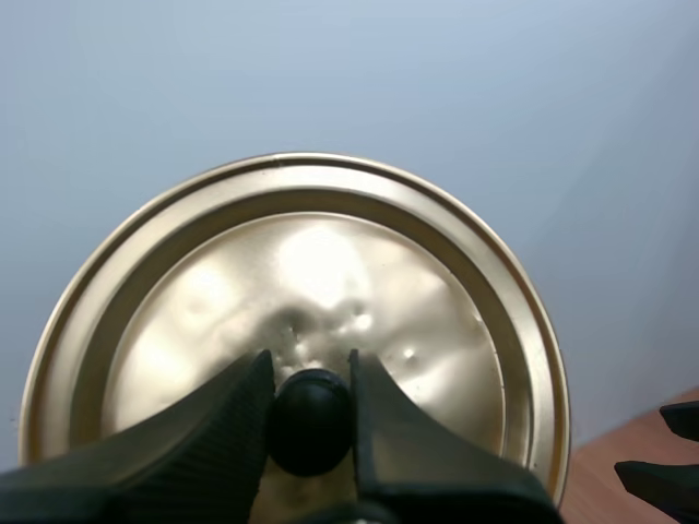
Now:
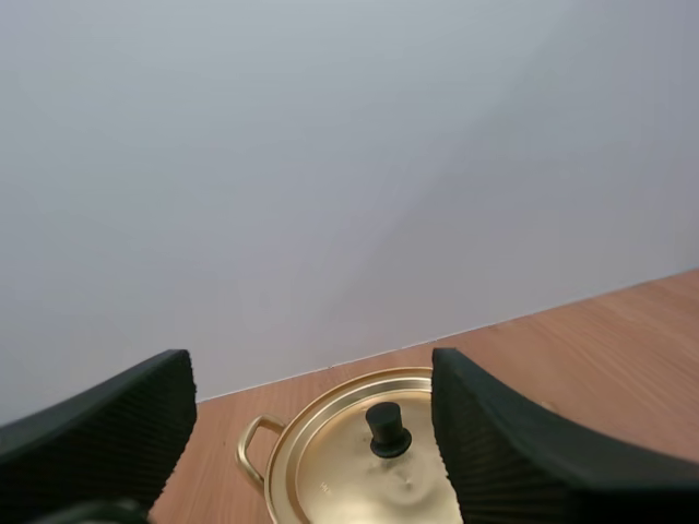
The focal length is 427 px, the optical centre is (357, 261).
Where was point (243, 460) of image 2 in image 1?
out of view
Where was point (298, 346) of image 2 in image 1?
out of view
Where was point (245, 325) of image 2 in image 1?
out of view
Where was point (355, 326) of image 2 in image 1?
out of view
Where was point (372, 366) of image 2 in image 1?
out of view
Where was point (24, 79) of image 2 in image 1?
out of view
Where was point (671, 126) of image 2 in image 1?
[582, 343]
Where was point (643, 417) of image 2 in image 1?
out of view
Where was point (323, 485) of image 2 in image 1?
out of view
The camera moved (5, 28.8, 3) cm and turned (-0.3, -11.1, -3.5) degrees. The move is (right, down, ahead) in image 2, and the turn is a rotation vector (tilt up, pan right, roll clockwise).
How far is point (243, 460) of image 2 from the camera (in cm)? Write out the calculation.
In image 1: out of view, so can't triangulate
Depth by eye ≈ 28.0 cm
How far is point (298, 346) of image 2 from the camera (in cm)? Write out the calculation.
In image 1: out of view, so can't triangulate
Depth by eye ≈ 50.6 cm
